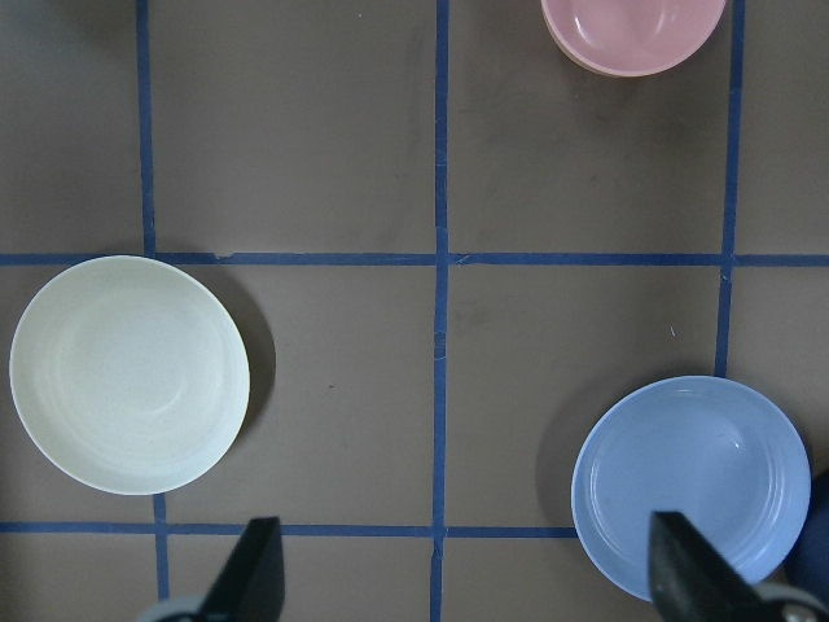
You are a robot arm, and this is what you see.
If the blue plate at [697, 446] were slid to the pink plate at [614, 38], which way would it move in the image, down or up?
=> Up.
Based on the image, should the gripper go right or left to line up with the pink plate at [614, 38]?
=> Right.
To widen the gripper's gap from the blue plate at [697, 446], is a move to the left or to the right needed?
=> Left.
